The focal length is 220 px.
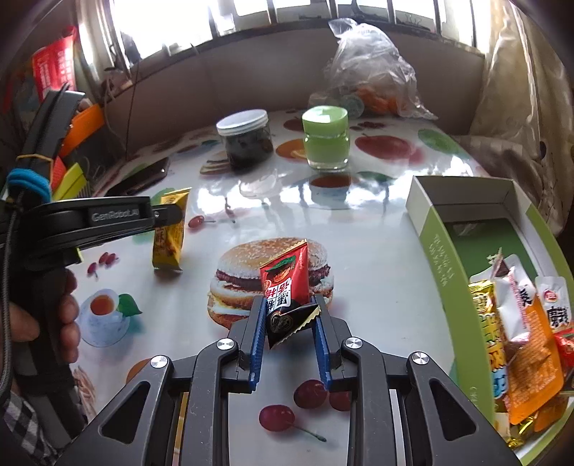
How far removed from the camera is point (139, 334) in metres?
0.14

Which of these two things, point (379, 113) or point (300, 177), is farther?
point (379, 113)

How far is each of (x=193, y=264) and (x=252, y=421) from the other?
0.14 metres

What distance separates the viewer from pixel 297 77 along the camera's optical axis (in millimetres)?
393

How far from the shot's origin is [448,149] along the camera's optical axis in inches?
9.69

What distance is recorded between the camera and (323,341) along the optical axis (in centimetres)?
7.9

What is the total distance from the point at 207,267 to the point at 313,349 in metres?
0.11

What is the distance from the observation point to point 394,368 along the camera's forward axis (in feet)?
0.21

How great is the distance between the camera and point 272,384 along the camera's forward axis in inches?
4.43

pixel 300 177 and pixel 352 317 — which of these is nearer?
pixel 352 317

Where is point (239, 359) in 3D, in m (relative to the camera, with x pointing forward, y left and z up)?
(0.072, 0.017, -0.042)

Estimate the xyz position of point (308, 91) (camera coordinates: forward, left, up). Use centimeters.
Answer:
(41.5, -5.1, 34.6)

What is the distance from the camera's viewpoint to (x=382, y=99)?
1.032 feet

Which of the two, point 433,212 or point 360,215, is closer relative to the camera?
point 433,212

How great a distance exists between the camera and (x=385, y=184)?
0.21 meters

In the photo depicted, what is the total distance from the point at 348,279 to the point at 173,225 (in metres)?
0.15

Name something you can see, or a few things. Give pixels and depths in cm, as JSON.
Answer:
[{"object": "red packet", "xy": [287, 283], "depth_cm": 11.5}, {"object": "dark wrapper", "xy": [291, 321], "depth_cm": 10.0}]

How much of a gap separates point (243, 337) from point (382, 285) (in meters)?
0.10
